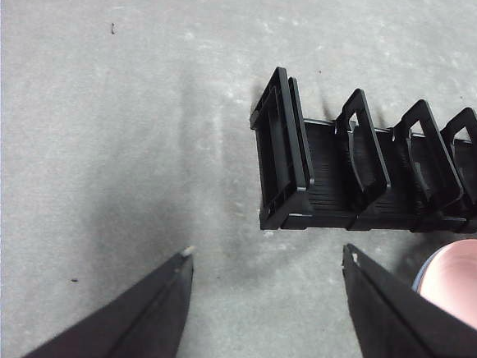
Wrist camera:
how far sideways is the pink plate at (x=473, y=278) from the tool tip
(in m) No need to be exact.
0.20 m to the right.
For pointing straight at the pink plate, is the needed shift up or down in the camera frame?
Down.
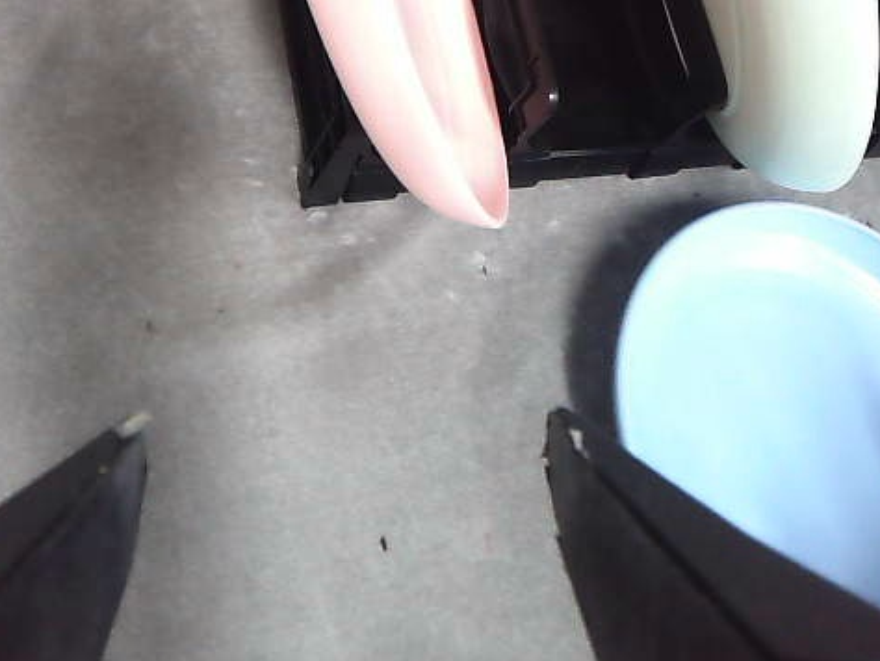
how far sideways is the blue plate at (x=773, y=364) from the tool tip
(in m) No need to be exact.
0.19 m to the right.
